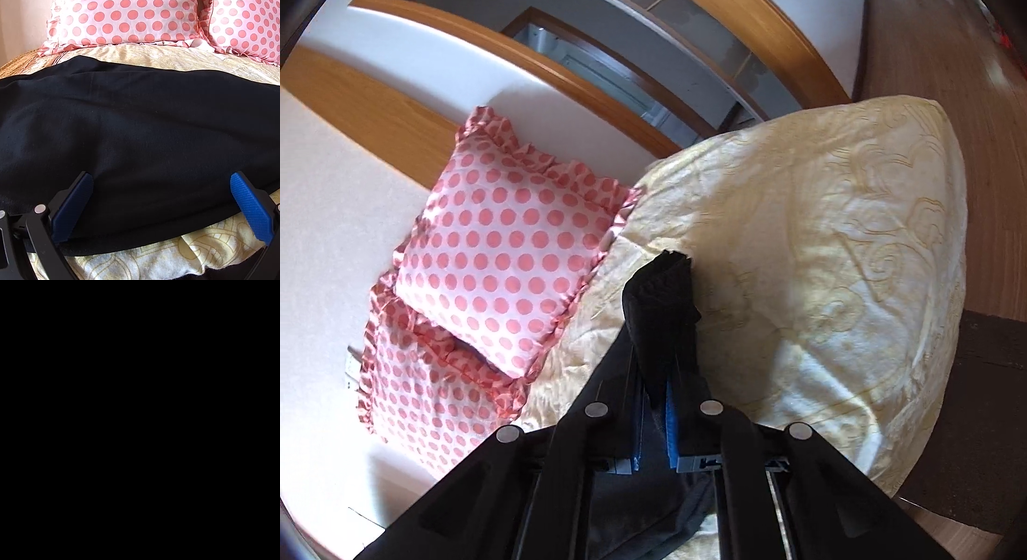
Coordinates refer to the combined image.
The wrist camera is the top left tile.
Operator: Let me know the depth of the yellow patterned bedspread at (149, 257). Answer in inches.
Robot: About 3.3 inches.
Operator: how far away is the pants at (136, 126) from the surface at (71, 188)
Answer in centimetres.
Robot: About 7.8 centimetres.
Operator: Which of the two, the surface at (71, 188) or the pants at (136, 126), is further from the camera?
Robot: The pants at (136, 126).
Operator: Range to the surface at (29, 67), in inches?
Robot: About 12.5 inches.
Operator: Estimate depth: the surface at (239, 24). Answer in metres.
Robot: About 0.358 metres.
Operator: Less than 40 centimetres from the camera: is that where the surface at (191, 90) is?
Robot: Yes.
